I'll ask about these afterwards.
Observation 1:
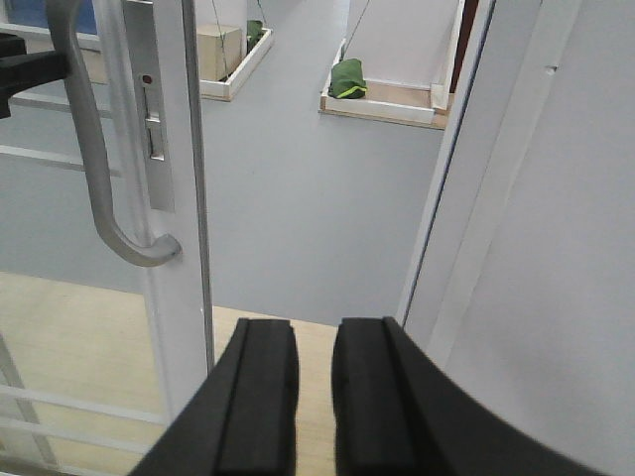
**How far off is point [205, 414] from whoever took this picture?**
3.2 in

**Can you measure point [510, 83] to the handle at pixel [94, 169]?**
14.3 in

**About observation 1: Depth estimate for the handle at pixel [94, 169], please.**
17.4 in

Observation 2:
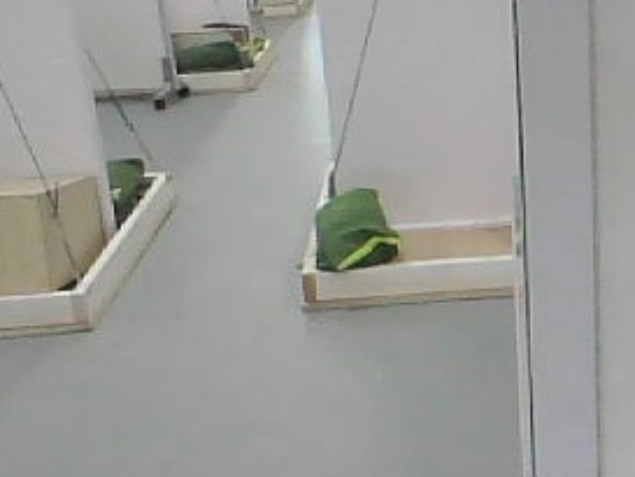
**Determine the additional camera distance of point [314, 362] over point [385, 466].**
18.6 in

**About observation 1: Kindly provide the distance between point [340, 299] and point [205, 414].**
58.8 in

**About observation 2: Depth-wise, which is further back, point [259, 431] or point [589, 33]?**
Point [259, 431]

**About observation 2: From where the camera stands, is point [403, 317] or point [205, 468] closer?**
Point [205, 468]

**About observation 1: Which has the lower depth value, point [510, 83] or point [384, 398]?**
Point [384, 398]

